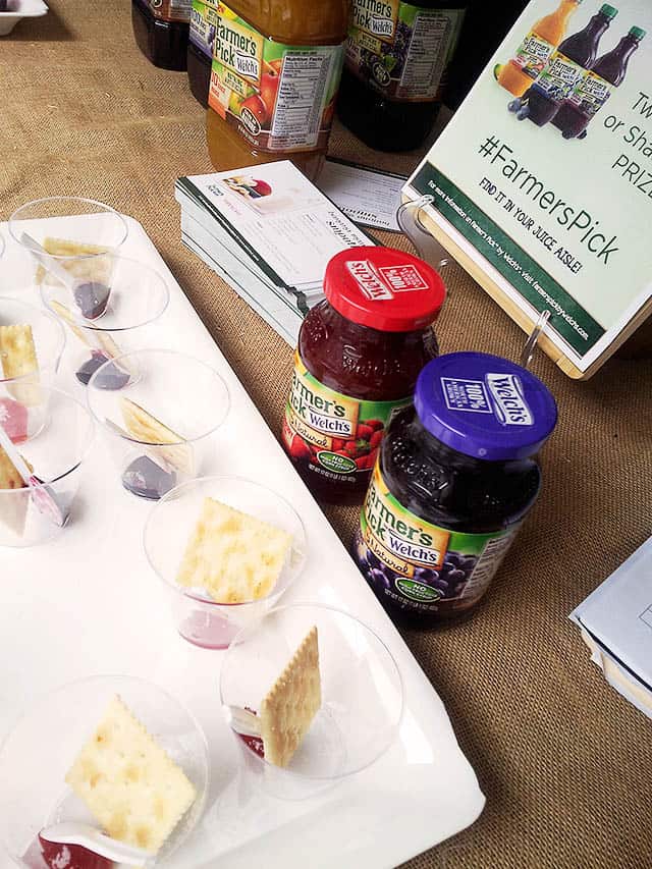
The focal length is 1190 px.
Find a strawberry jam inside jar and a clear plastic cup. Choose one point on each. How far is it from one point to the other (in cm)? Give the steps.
Strawberry jam inside jar: at (358, 365), depth ≈ 56.8 cm
Clear plastic cup: at (342, 695), depth ≈ 53.0 cm
Difference in the image plane ≈ 14.9 cm
Depth difference = 56.8 - 53.0 = 3.8 cm
Straight-line distance = sqrt(difference in the image plane^2 + depth difference^2) = sqrt(14.9^2 + 3.8^2) = 15.4 cm
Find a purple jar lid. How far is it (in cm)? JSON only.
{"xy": [485, 405], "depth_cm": 50.9}
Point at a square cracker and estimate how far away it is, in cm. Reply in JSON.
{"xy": [130, 780], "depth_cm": 47.0}
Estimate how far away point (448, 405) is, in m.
0.506
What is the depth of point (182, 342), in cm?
70.3
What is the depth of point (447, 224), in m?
0.761
